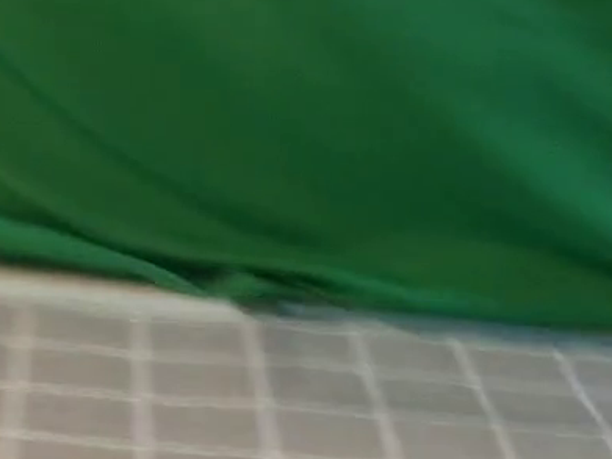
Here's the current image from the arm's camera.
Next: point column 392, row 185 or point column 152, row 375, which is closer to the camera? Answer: point column 152, row 375
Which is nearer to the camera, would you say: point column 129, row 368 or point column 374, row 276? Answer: point column 129, row 368
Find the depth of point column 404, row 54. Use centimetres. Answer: 63.8
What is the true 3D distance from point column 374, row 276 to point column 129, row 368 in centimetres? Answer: 14.5
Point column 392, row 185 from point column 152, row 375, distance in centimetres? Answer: 15.6
